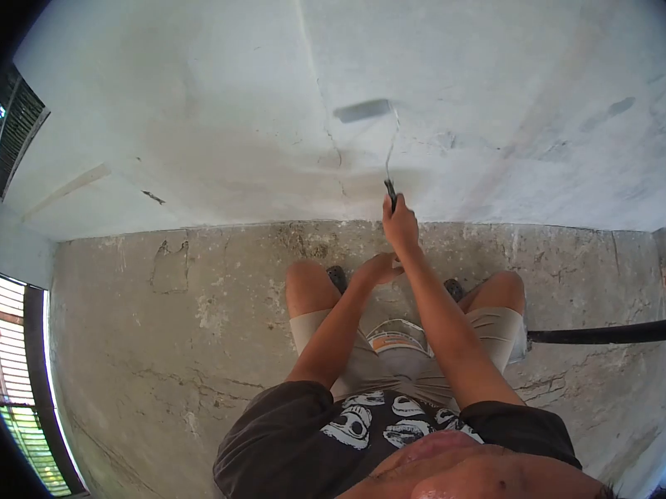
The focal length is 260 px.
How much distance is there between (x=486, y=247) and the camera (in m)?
1.05

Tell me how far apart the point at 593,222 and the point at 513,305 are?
124.6 centimetres

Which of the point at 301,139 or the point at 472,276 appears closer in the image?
the point at 301,139

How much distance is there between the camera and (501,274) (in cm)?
55.1

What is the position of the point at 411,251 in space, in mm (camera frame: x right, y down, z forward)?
(165, 4, 520)

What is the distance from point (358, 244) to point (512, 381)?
1024mm

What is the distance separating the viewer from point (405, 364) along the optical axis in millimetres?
655

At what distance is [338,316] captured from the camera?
0.47 metres

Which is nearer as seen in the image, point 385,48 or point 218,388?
point 385,48

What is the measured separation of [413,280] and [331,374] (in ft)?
0.82

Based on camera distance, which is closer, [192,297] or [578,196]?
[578,196]

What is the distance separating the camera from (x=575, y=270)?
3.067ft

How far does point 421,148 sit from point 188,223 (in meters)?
1.21

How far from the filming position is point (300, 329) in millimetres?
557

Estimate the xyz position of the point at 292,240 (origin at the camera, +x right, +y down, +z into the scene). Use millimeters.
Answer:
(-186, -40, 1163)

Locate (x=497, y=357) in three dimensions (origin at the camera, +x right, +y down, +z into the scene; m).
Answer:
(0.367, 0.249, 0.453)

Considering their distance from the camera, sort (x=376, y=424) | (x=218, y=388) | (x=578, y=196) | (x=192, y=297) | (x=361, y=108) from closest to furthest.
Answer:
(x=376, y=424), (x=361, y=108), (x=578, y=196), (x=218, y=388), (x=192, y=297)

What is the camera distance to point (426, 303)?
1.526 ft

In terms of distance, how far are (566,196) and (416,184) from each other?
2.360ft

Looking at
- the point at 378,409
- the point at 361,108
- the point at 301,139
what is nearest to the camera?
the point at 378,409

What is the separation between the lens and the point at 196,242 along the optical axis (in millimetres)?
1237

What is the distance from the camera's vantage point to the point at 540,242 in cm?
98.9

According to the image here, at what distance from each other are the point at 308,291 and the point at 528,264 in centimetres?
110.9
